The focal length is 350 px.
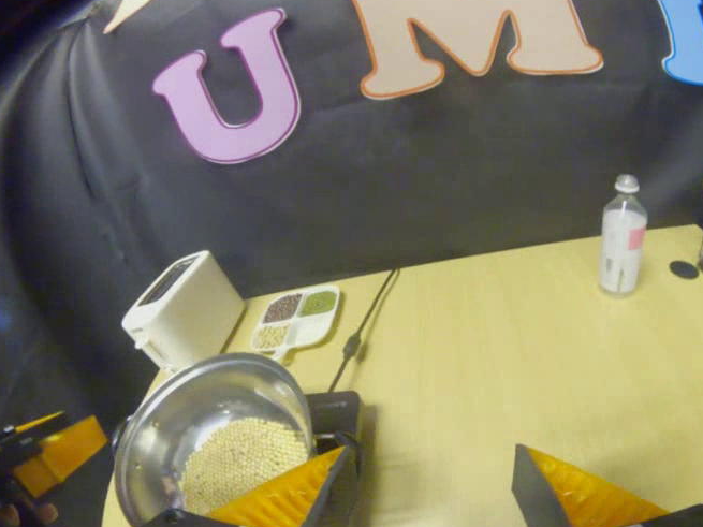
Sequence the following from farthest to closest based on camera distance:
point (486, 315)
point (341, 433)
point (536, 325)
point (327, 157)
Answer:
point (327, 157) → point (486, 315) → point (536, 325) → point (341, 433)

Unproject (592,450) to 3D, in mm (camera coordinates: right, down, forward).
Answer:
(229, 207, 228)

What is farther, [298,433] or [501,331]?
[501,331]

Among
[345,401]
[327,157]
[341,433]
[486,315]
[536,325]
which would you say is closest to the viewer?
[341,433]

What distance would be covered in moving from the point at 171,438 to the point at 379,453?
0.861ft

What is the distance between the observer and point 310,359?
0.510m

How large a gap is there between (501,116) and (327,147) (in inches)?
10.83

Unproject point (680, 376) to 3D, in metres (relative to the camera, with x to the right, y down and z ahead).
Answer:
(0.376, 0.138, 0.240)

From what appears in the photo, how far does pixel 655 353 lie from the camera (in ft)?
0.938

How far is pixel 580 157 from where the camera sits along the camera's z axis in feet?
1.502

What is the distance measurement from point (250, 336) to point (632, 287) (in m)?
0.656

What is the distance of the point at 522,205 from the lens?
0.542 meters

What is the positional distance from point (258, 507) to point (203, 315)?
54.1 cm

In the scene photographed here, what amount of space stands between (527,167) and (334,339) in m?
0.448

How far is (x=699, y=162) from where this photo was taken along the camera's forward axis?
0.368 meters

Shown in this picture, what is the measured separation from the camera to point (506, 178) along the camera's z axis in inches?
20.37

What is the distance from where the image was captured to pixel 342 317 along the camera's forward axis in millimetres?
585

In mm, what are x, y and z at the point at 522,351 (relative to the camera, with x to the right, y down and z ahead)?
(215, 126, 386)

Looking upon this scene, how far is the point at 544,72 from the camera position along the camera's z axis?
38.3 cm

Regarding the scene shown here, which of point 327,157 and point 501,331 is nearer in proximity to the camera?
point 501,331

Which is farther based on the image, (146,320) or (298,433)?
(146,320)

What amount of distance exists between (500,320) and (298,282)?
1.389 feet

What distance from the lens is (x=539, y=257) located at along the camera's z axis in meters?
0.555
